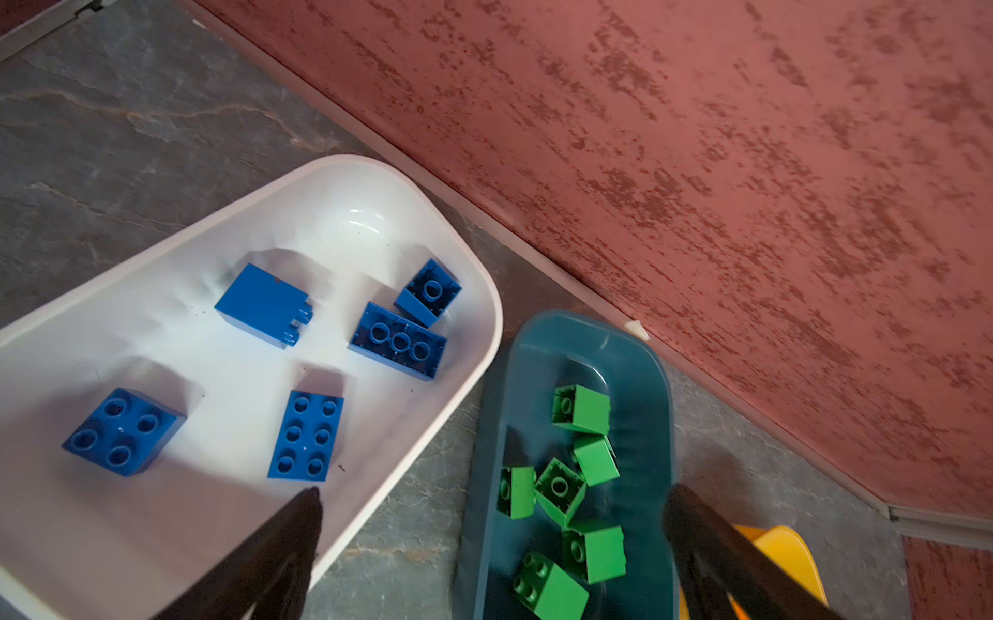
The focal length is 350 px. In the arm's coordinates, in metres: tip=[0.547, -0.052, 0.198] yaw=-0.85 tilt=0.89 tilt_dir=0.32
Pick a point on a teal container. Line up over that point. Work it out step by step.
Teal container: at (567, 350)
Where the gripper would land: (396, 473)
Error right in the picture ≈ 0.160 m
Error up in the picture ≈ 0.090 m
Picture right, in the arm's axes = (cos(yaw), sin(yaw)) = (cos(-0.85), sin(-0.85)) = (0.660, -0.751)
Picture up, in the arm's axes = (-sin(yaw), cos(yaw)) = (0.751, 0.660)
Move = error right · picture right + error up · picture up = 0.160 · (0.660, -0.751) + 0.090 · (0.751, 0.660) = (0.173, -0.061) m
New position = tip + move = (0.547, -0.052) + (0.173, -0.061) = (0.720, -0.113) m
Distance to move = √(0.173² + (-0.061)²) = 0.183 m
Already lined up (within 0.02 m)? 0.183 ≥ 0.02, so no
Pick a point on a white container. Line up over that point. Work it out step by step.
White container: at (108, 541)
Where the gripper would land: (396, 473)
Error right in the picture ≈ -0.127 m
Error up in the picture ≈ -0.027 m
Picture right, in the arm's axes = (cos(yaw), sin(yaw)) = (cos(-0.85), sin(-0.85)) = (0.660, -0.751)
Picture up, in the arm's axes = (-sin(yaw), cos(yaw)) = (0.751, 0.660)
Move = error right · picture right + error up · picture up = -0.127 · (0.660, -0.751) + (-0.027) · (0.751, 0.660) = (-0.104, 0.078) m
New position = tip + move = (0.547, -0.052) + (-0.104, 0.078) = (0.443, 0.026) m
Distance to move = √((-0.104)² + 0.078²) = 0.130 m
Already lined up (within 0.02 m)? 0.130 ≥ 0.02, so no
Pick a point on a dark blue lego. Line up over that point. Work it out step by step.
Dark blue lego: at (132, 424)
Where the gripper would land: (396, 473)
Error right in the picture ≈ -0.129 m
Error up in the picture ≈ 0.024 m
Picture right, in the arm's axes = (cos(yaw), sin(yaw)) = (cos(-0.85), sin(-0.85)) = (0.660, -0.751)
Picture up, in the arm's axes = (-sin(yaw), cos(yaw)) = (0.751, 0.660)
Move = error right · picture right + error up · picture up = -0.129 · (0.660, -0.751) + 0.024 · (0.751, 0.660) = (-0.067, 0.113) m
New position = tip + move = (0.547, -0.052) + (-0.067, 0.113) = (0.480, 0.061) m
Distance to move = √((-0.067)² + 0.113²) = 0.131 m
Already lined up (within 0.02 m)? 0.131 ≥ 0.02, so no
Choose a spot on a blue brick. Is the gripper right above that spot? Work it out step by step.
Blue brick: at (391, 339)
Where the gripper would land: (396, 473)
Error right in the picture ≈ -0.002 m
Error up in the picture ≈ 0.080 m
Picture right, in the arm's axes = (cos(yaw), sin(yaw)) = (cos(-0.85), sin(-0.85)) = (0.660, -0.751)
Picture up, in the arm's axes = (-sin(yaw), cos(yaw)) = (0.751, 0.660)
Move = error right · picture right + error up · picture up = -0.002 · (0.660, -0.751) + 0.080 · (0.751, 0.660) = (0.059, 0.054) m
New position = tip + move = (0.547, -0.052) + (0.059, 0.054) = (0.606, 0.002) m
Distance to move = √(0.059² + 0.054²) = 0.080 m
Lined up (within 0.02 m)? 0.080 ≥ 0.02, so no
